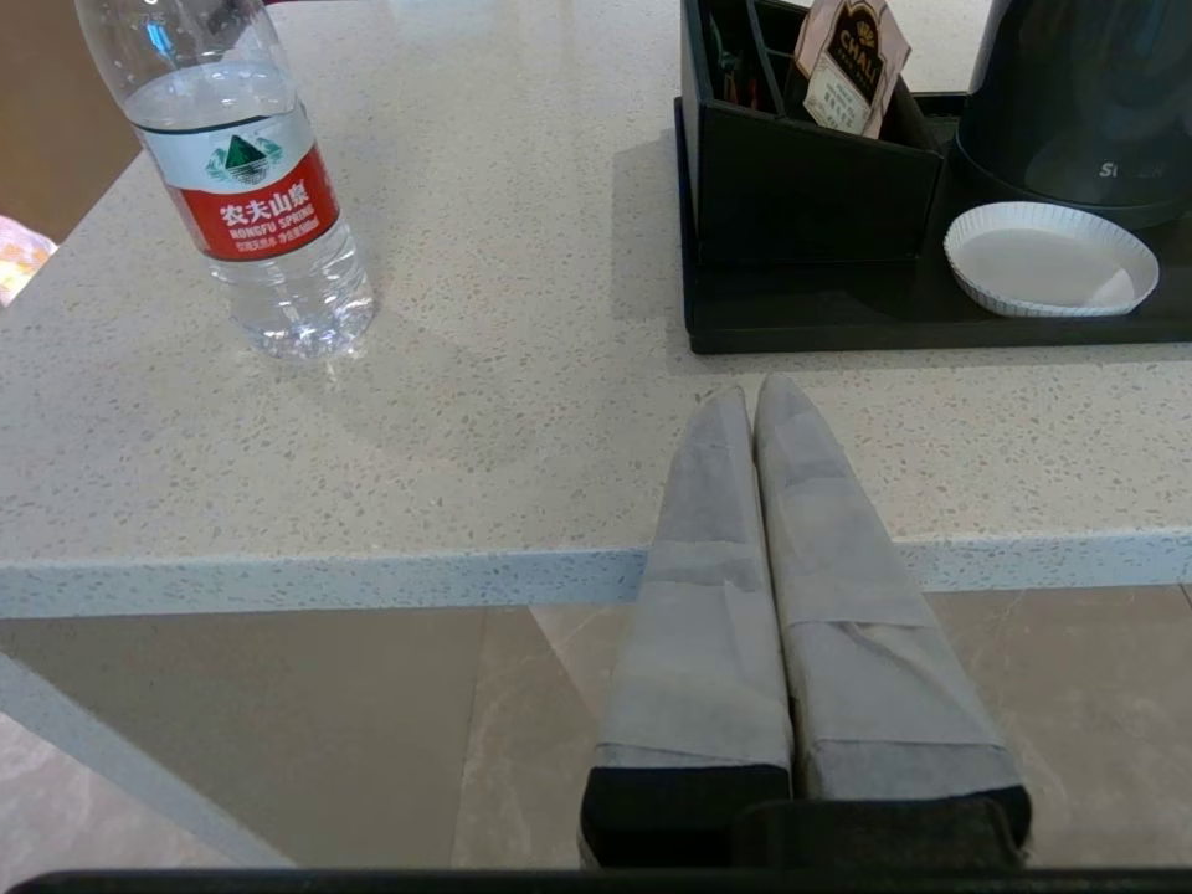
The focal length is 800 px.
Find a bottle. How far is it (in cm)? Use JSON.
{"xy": [186, 54], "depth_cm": 27.4}
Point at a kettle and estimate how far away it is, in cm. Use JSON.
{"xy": [1108, 76], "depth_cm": 39.3}
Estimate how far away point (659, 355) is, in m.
0.38
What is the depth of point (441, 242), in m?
0.44
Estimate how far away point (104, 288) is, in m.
0.42
